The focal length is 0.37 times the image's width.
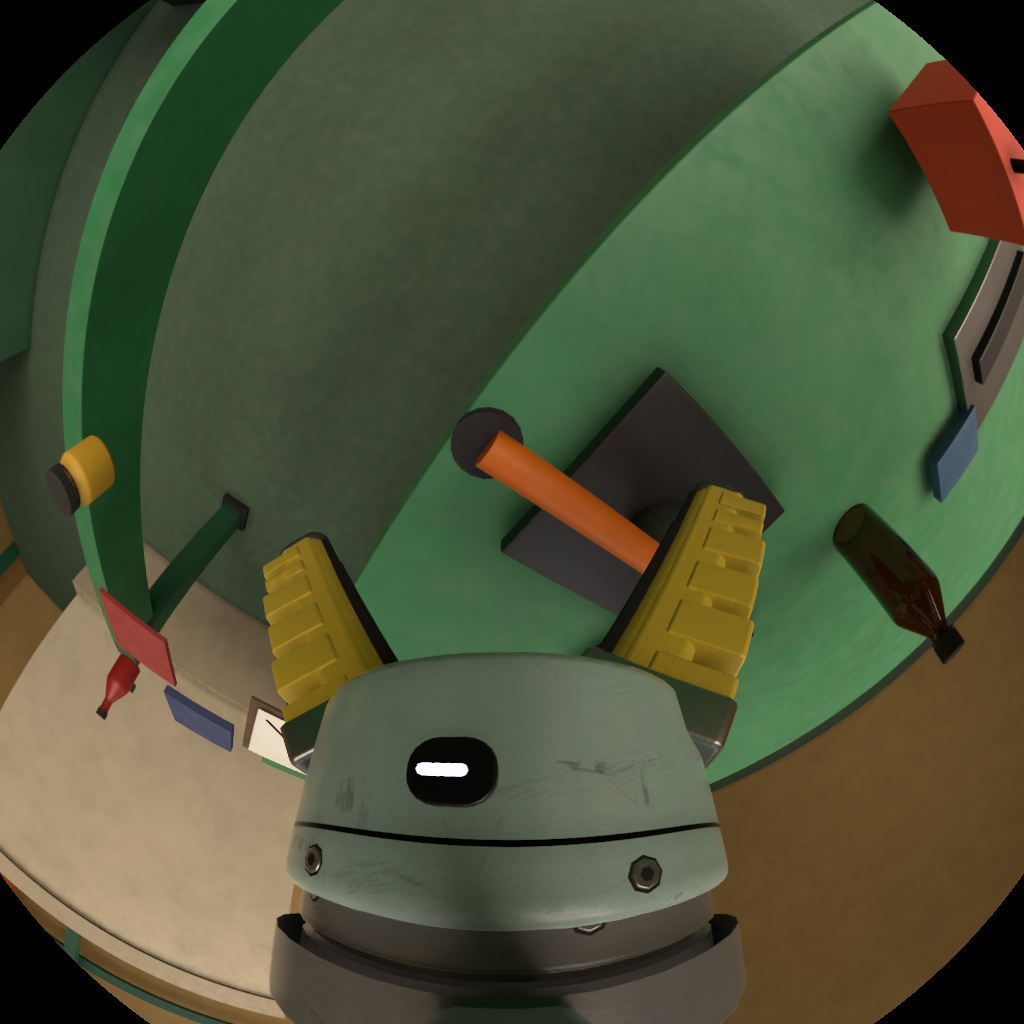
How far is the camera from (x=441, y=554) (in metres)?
0.326

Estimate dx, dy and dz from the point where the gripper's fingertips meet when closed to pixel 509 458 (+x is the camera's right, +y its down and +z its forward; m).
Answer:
(0.000, -0.036, 0.058)

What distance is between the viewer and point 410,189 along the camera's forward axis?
0.740 metres

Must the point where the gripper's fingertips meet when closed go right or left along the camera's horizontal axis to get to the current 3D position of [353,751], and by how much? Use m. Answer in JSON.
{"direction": "left", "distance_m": 0.018}

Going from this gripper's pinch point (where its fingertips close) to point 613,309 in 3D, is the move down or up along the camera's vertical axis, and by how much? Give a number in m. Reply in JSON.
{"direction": "up", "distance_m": 0.143}

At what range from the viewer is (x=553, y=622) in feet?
1.235

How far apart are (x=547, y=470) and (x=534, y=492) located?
0.041ft

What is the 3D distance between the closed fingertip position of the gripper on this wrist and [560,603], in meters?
0.260

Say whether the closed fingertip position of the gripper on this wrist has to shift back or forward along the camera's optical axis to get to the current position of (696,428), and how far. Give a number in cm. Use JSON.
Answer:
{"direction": "forward", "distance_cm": 11.7}

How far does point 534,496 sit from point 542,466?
0.015 m

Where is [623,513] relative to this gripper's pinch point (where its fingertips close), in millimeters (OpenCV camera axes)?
(85, -10, 156)

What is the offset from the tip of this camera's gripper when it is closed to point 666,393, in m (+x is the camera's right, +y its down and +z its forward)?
(0.101, -0.088, 0.105)

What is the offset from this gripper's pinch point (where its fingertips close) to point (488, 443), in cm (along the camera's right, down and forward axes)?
(-1.0, -4.4, 6.4)

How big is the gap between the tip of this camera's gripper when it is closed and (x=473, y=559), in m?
0.216

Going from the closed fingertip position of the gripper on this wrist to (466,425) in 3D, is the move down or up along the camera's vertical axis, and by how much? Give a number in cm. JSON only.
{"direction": "up", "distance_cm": 5.2}

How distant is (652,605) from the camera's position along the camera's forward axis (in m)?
0.069

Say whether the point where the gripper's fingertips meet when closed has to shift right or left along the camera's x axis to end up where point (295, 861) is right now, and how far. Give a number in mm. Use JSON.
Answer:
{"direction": "left", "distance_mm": 25}

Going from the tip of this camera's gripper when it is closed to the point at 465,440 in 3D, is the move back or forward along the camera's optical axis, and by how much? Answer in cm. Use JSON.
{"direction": "forward", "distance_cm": 6.3}

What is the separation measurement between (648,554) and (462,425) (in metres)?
0.126

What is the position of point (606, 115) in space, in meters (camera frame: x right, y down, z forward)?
(0.260, -1.091, 0.602)
